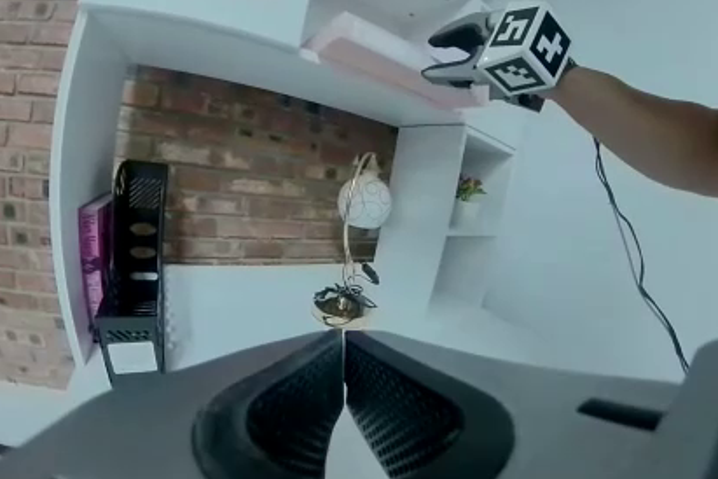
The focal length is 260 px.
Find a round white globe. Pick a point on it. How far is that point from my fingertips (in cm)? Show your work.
Where the fingertips would meet: at (352, 325), depth ≈ 11.0 cm
Round white globe: at (371, 208), depth ≈ 59.0 cm
Forward = object depth - fingertip depth = 59.0 - 11.0 = 48.0 cm
Right of the fingertips ≈ 7.5 cm
Down from the fingertips ≈ -4.3 cm
Total distance = √(forward² + right² + down²) = √(48.0² + 7.5² + (-4.3)²) = 48.8 cm
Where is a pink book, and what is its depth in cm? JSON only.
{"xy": [95, 219], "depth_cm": 31.4}
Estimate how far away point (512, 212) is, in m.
0.777
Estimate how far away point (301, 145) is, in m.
0.700
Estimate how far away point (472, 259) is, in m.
0.774
